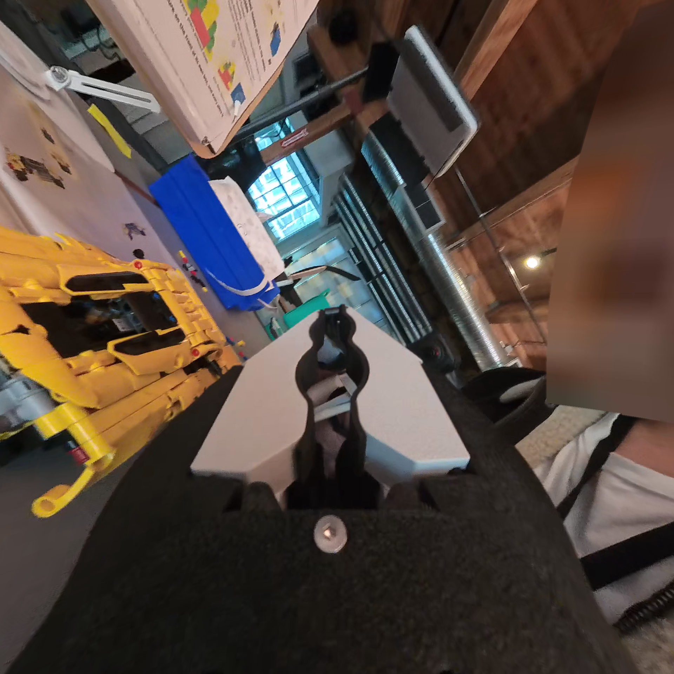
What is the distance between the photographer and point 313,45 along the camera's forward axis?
4149 millimetres

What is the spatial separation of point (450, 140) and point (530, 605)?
882 mm

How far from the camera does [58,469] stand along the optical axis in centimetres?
13.3

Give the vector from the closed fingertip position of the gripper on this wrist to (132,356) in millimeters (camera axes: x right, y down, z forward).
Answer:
(-96, 23, -20)

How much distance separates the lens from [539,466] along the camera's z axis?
275 millimetres

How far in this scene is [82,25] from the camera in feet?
8.192

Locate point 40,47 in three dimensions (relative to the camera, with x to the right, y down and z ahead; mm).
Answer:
(-2292, -2238, 2184)

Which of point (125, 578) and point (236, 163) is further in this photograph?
point (236, 163)

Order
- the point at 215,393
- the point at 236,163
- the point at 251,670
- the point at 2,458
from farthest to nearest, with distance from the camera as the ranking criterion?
the point at 236,163
the point at 2,458
the point at 215,393
the point at 251,670

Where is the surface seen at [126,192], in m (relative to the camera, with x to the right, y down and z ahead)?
(-0.304, -0.209, 0.409)

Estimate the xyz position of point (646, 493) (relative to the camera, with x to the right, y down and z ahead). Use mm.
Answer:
(232, 117, 212)

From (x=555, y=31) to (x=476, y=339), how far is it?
9.766 feet

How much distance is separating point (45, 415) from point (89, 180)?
334mm

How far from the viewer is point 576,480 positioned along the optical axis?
247mm

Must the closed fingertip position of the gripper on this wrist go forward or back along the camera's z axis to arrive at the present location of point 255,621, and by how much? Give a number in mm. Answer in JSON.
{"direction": "back", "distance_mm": 112}

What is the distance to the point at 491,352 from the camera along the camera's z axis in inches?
151.78

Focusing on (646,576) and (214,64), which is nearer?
(646,576)

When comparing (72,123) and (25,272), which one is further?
(72,123)

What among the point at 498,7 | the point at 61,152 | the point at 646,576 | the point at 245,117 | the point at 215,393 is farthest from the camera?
the point at 498,7

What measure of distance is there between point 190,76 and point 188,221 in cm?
24.1

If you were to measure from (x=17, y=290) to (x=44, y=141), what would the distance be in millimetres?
259

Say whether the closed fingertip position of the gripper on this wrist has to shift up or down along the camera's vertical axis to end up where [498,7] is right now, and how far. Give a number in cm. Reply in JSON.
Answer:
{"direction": "up", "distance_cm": 230.1}

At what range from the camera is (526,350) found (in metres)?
4.165

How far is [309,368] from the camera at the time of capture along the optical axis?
10.0 cm

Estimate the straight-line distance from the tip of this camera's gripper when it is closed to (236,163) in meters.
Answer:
1.554

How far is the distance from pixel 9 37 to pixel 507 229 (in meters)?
4.119

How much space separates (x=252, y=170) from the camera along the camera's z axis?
1.509 metres
